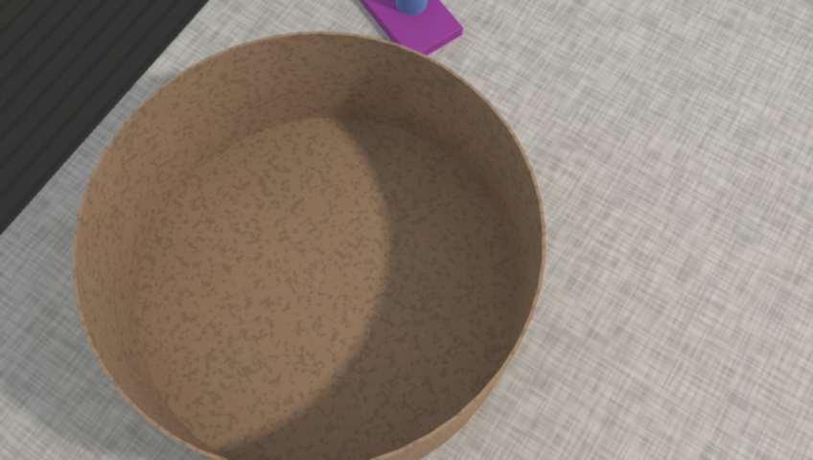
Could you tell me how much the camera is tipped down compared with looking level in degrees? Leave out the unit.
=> 68
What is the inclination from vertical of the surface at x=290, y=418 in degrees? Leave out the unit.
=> 90
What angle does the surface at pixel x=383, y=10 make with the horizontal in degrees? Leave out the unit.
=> 0
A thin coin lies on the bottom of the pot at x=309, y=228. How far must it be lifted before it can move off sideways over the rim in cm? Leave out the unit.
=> 9
